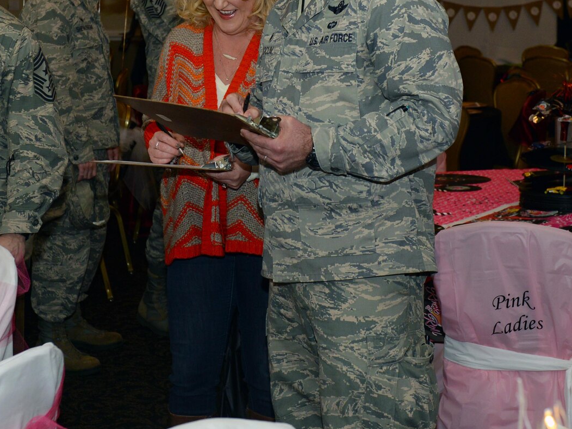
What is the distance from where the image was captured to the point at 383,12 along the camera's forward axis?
198 centimetres

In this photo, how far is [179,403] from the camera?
2.95m

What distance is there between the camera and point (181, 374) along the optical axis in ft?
9.66

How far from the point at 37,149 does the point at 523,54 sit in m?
6.29

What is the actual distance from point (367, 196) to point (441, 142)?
20 centimetres

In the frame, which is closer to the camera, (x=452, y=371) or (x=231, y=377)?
(x=452, y=371)

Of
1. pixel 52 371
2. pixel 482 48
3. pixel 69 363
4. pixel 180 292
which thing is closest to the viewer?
pixel 52 371

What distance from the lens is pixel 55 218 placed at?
4.34 m

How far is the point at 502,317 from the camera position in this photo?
2.48 m

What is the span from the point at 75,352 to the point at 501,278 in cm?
232

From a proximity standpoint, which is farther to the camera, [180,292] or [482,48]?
[482,48]

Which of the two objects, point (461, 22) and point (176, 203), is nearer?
point (176, 203)

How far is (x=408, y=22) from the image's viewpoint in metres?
1.96

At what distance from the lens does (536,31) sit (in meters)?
9.28

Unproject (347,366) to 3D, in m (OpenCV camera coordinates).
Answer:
(0.12, 0.31, 2.11)

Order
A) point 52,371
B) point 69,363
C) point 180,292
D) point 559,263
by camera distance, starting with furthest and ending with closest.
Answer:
point 69,363, point 180,292, point 559,263, point 52,371

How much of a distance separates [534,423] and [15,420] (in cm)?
135

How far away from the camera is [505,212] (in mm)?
3158

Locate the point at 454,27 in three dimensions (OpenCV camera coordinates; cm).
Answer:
(154, -171, 932)

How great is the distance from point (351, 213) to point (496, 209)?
1.25 meters

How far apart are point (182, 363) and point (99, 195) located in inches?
76.6

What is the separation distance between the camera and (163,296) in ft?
15.6

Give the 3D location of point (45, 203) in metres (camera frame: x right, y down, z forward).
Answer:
(-0.67, -0.03, 2.84)
